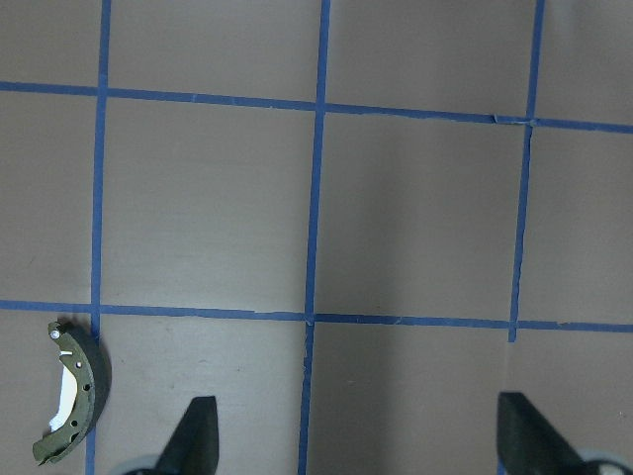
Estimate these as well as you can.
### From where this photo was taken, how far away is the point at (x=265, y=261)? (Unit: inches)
around 20.7 inches

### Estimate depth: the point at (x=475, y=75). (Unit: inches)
around 20.9 inches

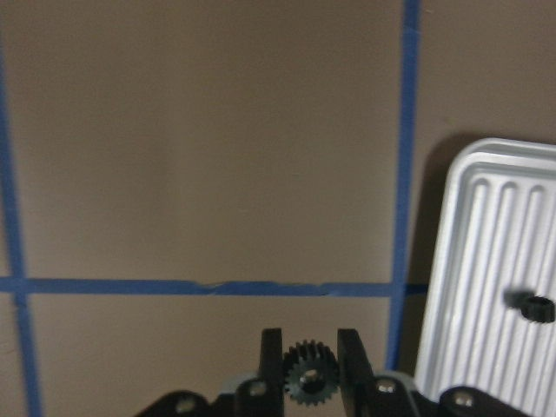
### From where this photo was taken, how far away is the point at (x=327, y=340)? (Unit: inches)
around 11.9 inches

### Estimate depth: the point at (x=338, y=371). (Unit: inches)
around 5.8 inches

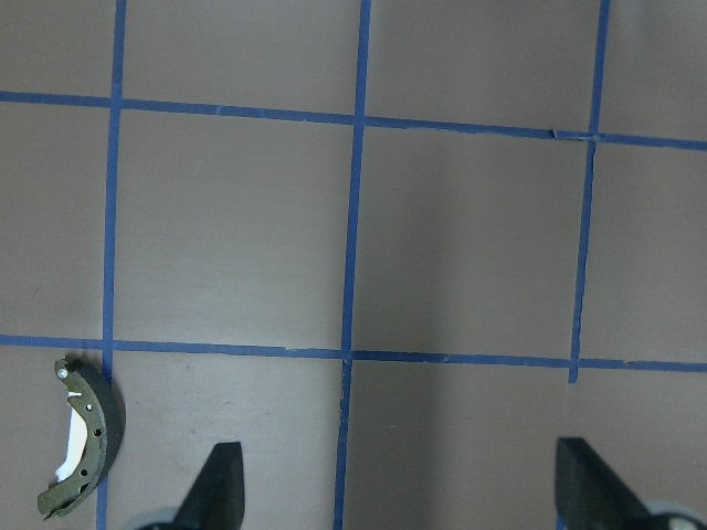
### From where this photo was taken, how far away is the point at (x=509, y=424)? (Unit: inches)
around 21.5 inches

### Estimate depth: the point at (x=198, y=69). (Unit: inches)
around 20.1 inches

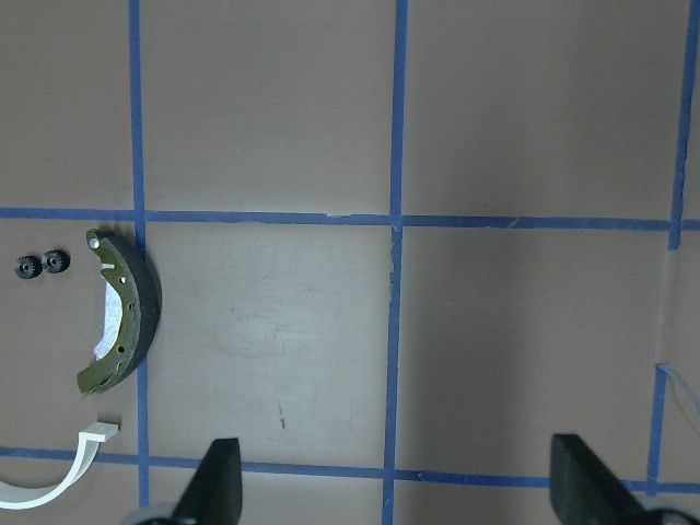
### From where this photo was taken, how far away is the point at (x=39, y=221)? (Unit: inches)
around 19.2 inches

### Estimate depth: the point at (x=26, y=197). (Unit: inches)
around 19.1 inches

